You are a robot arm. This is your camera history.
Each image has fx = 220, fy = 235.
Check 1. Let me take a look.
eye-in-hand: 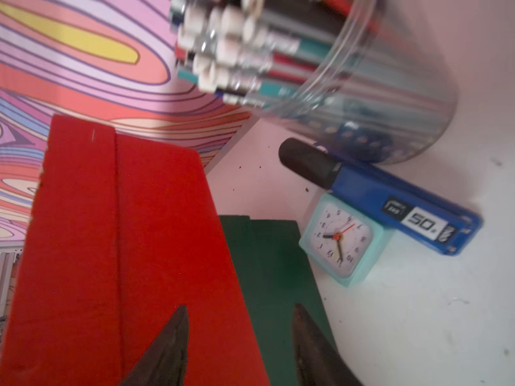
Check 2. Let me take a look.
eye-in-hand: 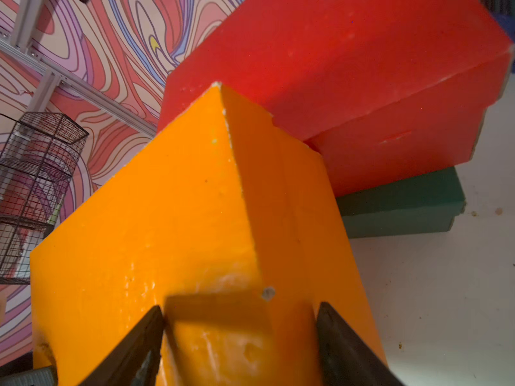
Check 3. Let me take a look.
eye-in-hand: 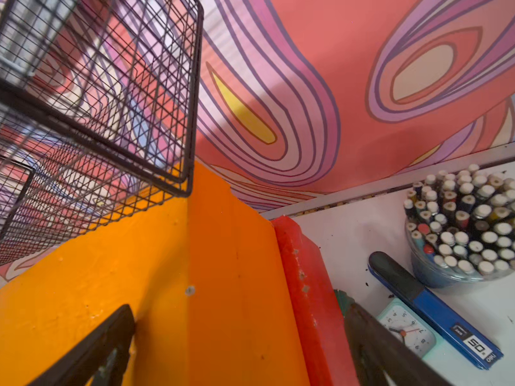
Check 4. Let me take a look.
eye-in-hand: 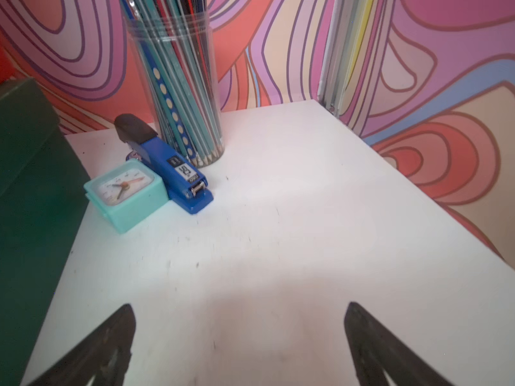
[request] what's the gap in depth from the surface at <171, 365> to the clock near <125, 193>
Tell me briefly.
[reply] Roughly 7.2 cm farther from the camera.
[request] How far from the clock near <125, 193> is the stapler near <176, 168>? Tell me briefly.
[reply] Straight line: 5.5 cm.
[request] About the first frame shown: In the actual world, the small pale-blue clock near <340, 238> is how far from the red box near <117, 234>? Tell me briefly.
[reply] roughly 17.8 cm
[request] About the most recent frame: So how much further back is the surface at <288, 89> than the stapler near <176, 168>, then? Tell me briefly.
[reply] Just about 22.2 cm.
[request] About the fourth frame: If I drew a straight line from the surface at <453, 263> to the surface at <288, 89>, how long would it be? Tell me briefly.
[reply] Roughly 36.1 cm in a straight line.
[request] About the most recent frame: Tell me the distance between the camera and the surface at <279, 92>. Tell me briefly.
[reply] I'd estimate 43.5 cm.
